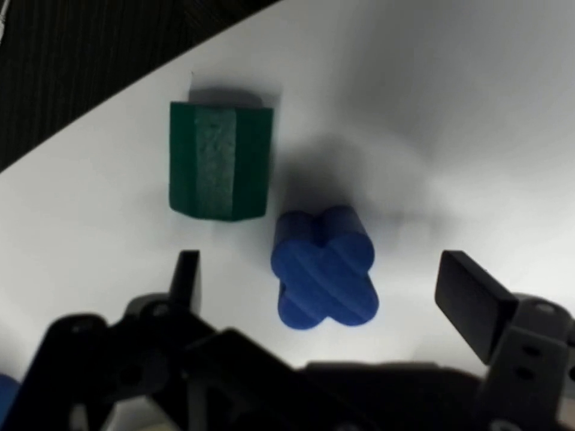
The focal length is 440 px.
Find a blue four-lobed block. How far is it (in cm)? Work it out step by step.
Location: (325, 277)
Opposite edges: (274, 273), (373, 263)
Size in the image = √((373 − 274)² + (273 − 263)²) = 100 px
Actual size ≈ 3.6 cm
Distance from the camera = focal length × actual size ÷ size in the image = 440 × 3.6 ÷ 100 = 15.8 cm
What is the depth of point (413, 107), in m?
0.171
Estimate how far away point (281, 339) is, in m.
0.211
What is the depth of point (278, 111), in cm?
17.7
